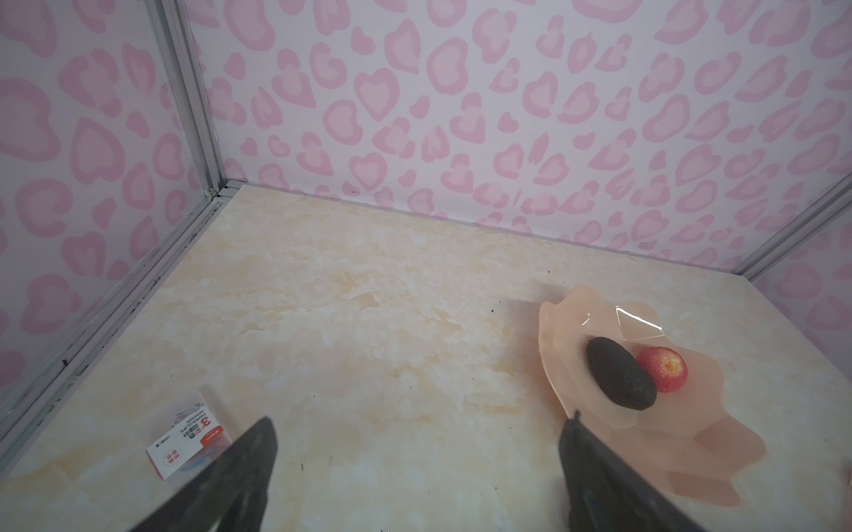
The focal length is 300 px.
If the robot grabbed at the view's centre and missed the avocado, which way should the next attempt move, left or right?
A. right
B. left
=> A
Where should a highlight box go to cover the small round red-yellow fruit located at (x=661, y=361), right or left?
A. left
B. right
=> B
